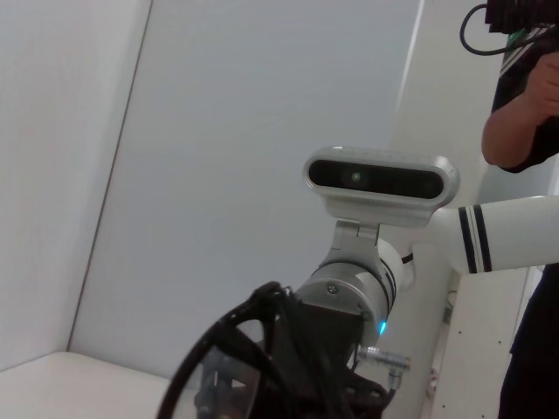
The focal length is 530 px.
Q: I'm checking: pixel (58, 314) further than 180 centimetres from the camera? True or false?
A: False.
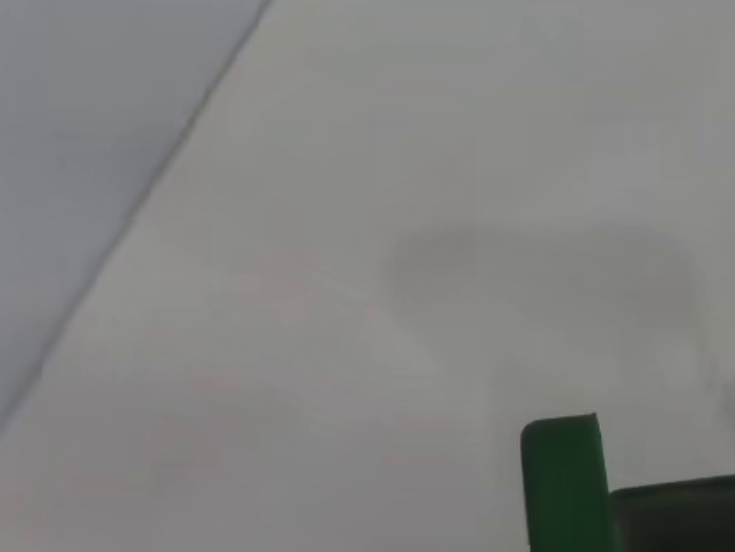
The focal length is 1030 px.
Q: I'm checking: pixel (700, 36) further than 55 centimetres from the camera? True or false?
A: False.
